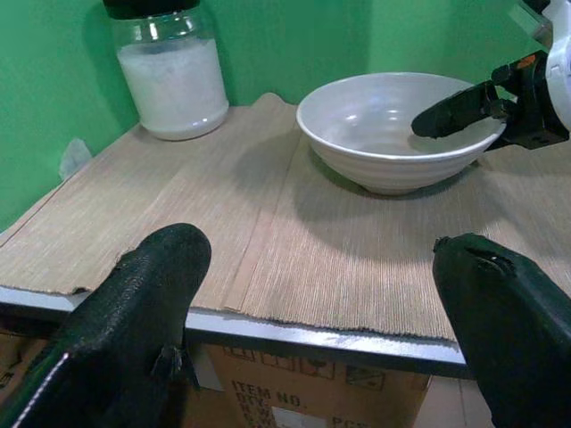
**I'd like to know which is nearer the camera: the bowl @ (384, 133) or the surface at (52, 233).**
surface at (52, 233)

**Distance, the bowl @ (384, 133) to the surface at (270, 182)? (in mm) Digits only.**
126

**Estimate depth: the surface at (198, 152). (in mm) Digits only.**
411

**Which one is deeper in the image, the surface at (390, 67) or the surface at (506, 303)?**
surface at (390, 67)

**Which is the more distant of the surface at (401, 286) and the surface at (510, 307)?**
surface at (401, 286)

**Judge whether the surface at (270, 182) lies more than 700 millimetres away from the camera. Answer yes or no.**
no

